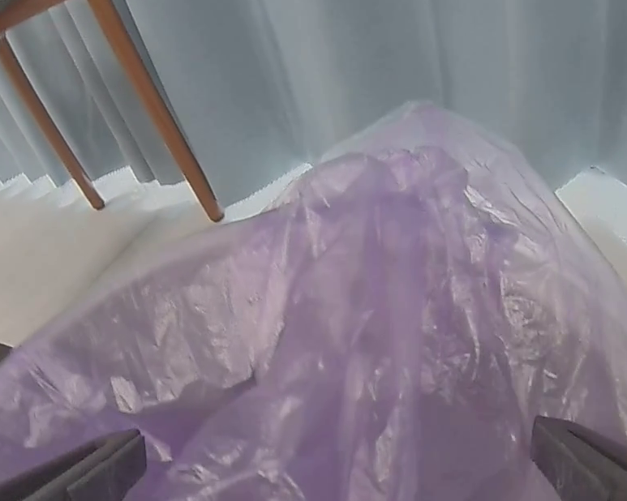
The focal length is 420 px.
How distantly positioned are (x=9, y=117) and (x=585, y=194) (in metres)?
1.143

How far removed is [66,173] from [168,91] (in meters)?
0.499

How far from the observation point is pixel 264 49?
0.508 metres

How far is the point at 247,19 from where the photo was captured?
0.483 m

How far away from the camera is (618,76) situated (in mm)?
330

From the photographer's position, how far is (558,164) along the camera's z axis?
1.267ft

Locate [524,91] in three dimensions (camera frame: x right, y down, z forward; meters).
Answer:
(0.182, -0.138, 0.323)

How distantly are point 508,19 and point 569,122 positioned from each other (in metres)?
0.137

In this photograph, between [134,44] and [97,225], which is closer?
[134,44]

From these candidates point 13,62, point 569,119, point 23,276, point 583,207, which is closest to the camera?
point 569,119

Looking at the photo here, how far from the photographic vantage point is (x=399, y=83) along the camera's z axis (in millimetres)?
443

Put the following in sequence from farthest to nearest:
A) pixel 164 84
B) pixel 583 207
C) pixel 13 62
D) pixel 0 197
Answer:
pixel 0 197
pixel 13 62
pixel 164 84
pixel 583 207

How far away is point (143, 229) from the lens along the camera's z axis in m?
0.691

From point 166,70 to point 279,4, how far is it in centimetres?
16.1

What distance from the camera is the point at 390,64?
427mm

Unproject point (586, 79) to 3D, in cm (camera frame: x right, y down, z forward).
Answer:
(26.2, -16.4, 33.7)

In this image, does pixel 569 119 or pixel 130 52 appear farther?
pixel 130 52

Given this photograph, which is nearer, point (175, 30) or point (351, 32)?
point (351, 32)

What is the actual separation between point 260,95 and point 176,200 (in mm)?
278

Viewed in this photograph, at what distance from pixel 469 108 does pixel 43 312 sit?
685mm

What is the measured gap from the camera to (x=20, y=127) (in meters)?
0.790

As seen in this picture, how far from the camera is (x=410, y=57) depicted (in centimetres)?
42.8

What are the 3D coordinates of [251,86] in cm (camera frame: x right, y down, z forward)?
(-8.4, -21.7, 53.3)
